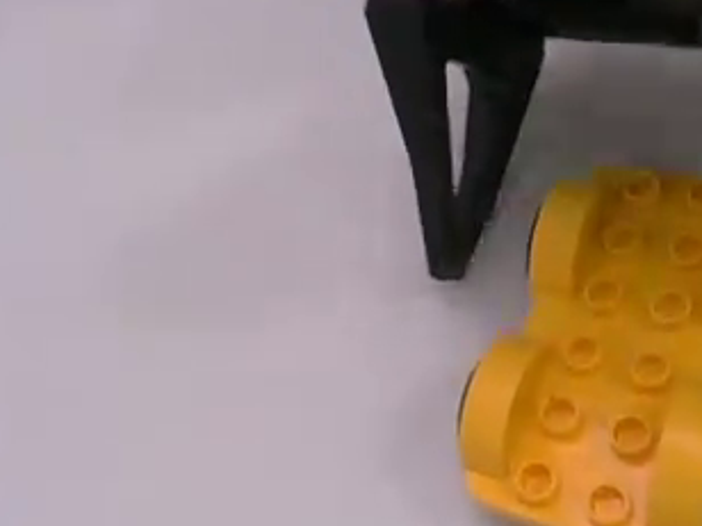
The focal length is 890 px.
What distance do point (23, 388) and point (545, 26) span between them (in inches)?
8.11

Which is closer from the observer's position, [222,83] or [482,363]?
[482,363]

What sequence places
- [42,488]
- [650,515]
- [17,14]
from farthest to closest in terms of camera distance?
[17,14] → [42,488] → [650,515]

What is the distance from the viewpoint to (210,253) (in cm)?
30.3

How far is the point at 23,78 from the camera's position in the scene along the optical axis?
1.345ft

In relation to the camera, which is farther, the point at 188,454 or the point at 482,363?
the point at 188,454

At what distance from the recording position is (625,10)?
8.49 inches

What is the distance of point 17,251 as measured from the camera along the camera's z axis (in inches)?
13.57

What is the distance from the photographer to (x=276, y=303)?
11.02 inches

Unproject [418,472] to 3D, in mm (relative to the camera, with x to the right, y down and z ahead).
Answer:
(17, 54, 232)

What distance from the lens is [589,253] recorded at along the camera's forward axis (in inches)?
8.56

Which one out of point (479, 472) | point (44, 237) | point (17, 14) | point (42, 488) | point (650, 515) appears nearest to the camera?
point (650, 515)

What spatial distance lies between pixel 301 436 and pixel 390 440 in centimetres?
2.7

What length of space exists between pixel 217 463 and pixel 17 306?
0.118 m

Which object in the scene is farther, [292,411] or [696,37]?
[292,411]

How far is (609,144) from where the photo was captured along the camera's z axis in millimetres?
263

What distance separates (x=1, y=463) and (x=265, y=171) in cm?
13.0

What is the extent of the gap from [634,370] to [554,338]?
2.1 cm

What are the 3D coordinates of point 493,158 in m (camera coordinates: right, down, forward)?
(0.040, -0.029, 0.249)

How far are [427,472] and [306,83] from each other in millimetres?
161

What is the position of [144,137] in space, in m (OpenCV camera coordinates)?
(-0.082, -0.050, 0.351)

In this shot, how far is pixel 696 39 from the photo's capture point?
0.723ft

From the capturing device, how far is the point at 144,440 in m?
0.272
